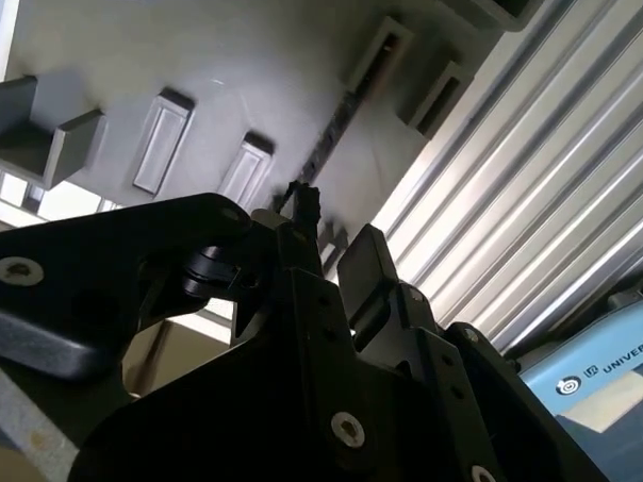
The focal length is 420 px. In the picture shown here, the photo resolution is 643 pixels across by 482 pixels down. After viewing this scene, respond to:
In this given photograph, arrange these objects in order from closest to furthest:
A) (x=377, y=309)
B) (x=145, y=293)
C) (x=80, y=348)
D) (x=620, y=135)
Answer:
(x=80, y=348)
(x=145, y=293)
(x=377, y=309)
(x=620, y=135)

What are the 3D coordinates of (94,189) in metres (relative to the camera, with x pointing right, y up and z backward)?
(-0.130, 0.029, -0.239)

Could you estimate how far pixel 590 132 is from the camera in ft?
0.797

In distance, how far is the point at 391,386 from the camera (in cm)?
8.4

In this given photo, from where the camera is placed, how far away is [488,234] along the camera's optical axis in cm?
27.3

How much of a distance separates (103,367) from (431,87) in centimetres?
19.1

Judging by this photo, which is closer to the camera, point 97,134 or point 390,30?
point 390,30

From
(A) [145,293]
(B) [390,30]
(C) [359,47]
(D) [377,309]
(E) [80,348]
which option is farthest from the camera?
(C) [359,47]

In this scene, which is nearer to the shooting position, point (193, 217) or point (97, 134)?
point (193, 217)

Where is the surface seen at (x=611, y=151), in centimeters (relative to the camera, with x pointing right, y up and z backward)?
(17.2, 5.3, -24.9)

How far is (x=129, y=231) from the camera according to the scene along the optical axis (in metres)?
0.084

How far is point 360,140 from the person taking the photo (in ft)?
0.763

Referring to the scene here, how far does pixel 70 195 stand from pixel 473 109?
23.8 centimetres

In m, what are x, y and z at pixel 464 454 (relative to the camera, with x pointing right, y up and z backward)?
(0.023, -0.034, -0.067)

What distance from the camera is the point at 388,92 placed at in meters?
0.221

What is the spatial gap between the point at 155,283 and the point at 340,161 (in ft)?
0.537

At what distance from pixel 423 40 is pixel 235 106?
101 millimetres

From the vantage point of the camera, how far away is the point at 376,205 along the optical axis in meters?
0.252

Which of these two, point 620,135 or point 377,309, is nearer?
point 377,309

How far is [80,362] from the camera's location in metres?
0.062

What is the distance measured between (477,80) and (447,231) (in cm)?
9.2

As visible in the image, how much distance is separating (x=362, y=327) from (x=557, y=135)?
0.632 feet

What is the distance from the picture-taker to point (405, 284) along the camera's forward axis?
0.392ft
